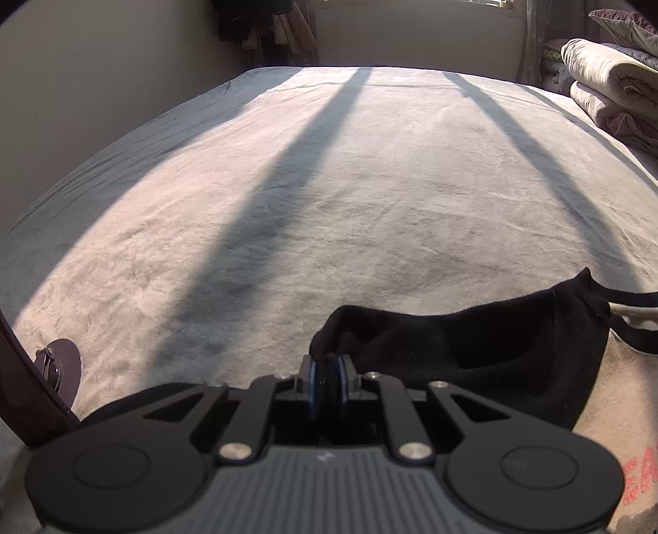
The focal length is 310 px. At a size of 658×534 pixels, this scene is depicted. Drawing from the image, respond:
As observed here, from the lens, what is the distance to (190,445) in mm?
60

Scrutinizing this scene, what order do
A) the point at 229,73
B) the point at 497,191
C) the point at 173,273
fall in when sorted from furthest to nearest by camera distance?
the point at 229,73, the point at 497,191, the point at 173,273

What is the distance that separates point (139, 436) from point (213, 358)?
0.13 meters

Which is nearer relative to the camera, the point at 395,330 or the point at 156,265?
the point at 395,330

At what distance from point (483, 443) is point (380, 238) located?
203mm

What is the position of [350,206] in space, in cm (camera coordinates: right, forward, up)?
(2.4, 28.5, 7.8)

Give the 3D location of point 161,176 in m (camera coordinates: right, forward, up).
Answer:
(-0.260, 0.420, 0.180)

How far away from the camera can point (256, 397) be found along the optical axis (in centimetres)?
8.8

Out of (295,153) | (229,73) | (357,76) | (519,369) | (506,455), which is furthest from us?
(229,73)

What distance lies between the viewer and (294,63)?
1.89 meters

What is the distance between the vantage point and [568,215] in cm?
25.0

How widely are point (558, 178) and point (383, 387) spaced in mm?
404

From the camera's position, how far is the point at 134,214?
0.34 meters

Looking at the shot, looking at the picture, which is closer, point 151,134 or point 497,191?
point 497,191

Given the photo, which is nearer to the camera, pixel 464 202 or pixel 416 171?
pixel 464 202

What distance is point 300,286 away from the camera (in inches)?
8.64

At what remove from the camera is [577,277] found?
170 mm

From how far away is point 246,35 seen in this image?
1.57 m

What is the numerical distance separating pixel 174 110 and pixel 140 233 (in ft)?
2.86

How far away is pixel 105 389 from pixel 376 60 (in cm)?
246.8

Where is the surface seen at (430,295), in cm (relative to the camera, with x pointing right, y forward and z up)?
(7.2, 20.1, -0.5)

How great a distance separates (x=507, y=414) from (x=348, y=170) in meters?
0.32

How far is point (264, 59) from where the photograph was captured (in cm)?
185.7
